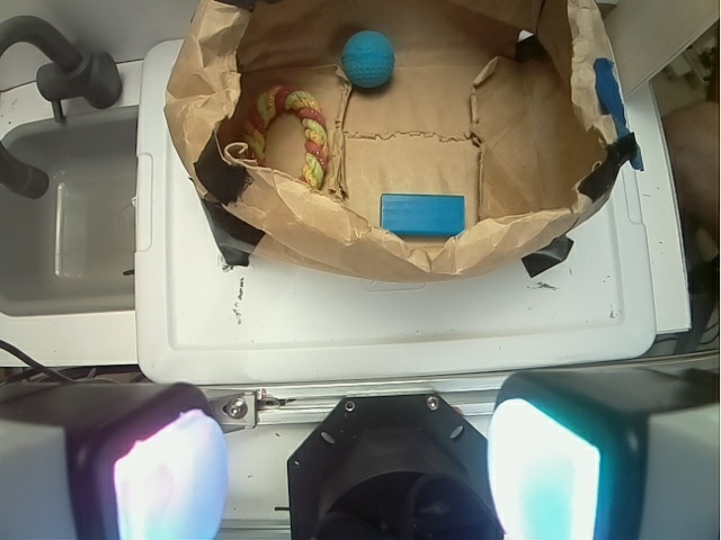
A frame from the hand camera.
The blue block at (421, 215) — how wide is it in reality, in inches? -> 1.3 in
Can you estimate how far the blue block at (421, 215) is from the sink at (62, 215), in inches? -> 13.3 in
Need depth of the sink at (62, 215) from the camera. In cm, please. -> The sink at (62, 215) sits about 34.3 cm away.
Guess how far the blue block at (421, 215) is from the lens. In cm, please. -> Its depth is about 27.8 cm.
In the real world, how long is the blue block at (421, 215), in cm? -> Maybe 6.3 cm.
